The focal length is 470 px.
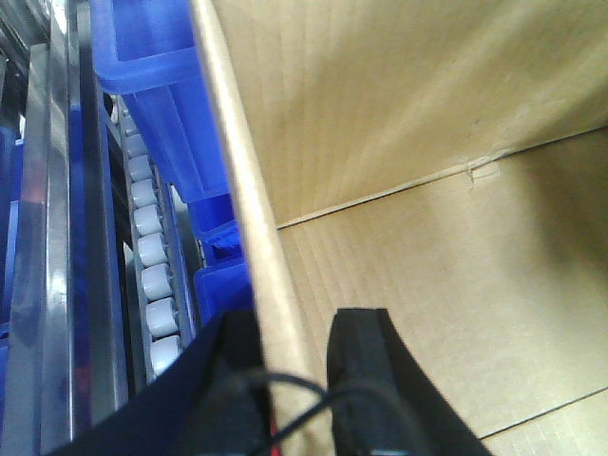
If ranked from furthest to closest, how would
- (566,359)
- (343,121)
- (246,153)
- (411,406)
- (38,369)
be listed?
(38,369) → (566,359) → (343,121) → (246,153) → (411,406)

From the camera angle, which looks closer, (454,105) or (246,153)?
(246,153)

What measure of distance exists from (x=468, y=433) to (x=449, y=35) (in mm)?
155

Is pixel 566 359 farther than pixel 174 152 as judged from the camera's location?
No

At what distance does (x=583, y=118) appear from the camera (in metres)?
0.321

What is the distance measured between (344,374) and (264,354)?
0.050ft

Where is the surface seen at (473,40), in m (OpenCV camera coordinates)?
(0.073, -0.067, 0.191)

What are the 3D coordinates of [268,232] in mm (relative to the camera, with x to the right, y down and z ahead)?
(-6, 6, 104)

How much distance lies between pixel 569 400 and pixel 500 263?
9.0 centimetres

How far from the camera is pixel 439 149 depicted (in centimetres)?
28.2

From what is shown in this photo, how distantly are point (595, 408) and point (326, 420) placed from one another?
275mm

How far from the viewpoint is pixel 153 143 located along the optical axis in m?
0.396

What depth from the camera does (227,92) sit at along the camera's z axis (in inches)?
4.43

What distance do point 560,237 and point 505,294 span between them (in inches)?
2.49

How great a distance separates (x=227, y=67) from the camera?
0.117m

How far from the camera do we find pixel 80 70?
0.593m

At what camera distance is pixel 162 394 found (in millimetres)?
78

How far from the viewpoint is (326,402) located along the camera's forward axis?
80 mm

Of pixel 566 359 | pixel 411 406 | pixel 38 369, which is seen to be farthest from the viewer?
pixel 38 369

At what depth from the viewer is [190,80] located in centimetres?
32.7

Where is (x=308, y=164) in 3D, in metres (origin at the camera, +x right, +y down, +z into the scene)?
(0.008, -0.022, 0.244)

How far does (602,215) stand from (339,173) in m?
0.208

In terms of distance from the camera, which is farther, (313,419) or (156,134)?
(156,134)
